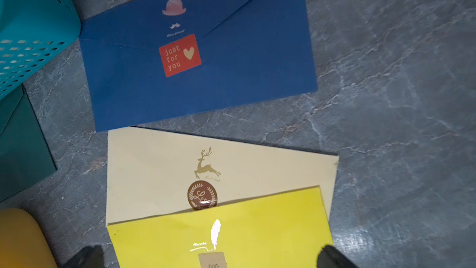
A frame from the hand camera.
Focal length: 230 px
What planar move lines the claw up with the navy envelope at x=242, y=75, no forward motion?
1.1 inches to the right and 1.4 inches up, then it's aligned.
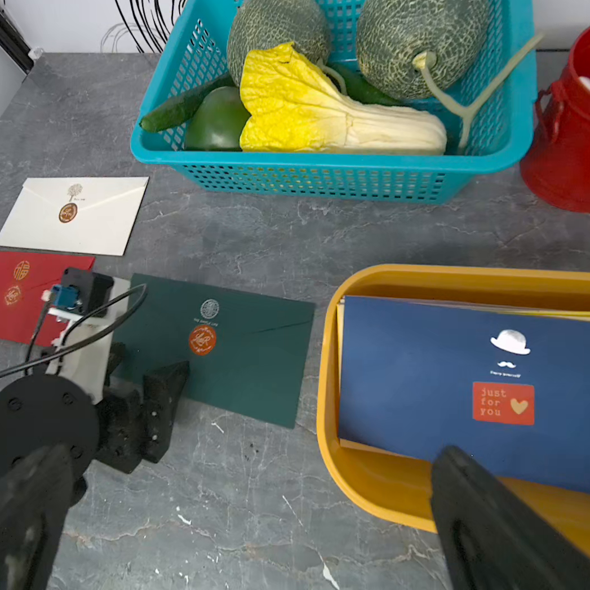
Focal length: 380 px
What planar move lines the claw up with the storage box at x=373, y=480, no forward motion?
3.6 inches to the right and 7.2 inches down, then it's aligned.
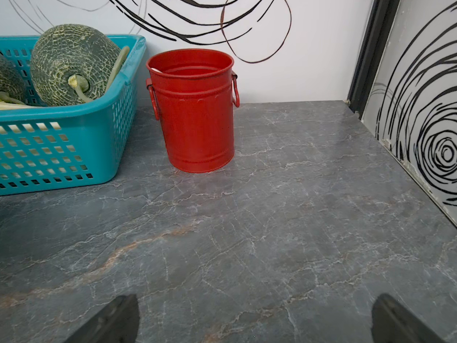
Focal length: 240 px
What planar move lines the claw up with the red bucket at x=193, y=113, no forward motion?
2.7 inches to the left and 0.7 inches up, then it's aligned.
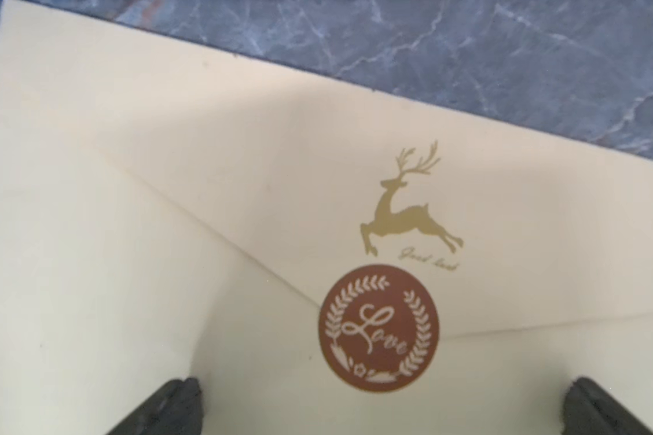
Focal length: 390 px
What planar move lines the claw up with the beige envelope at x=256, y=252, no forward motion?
1.3 inches to the left and 1.1 inches up, then it's aligned.
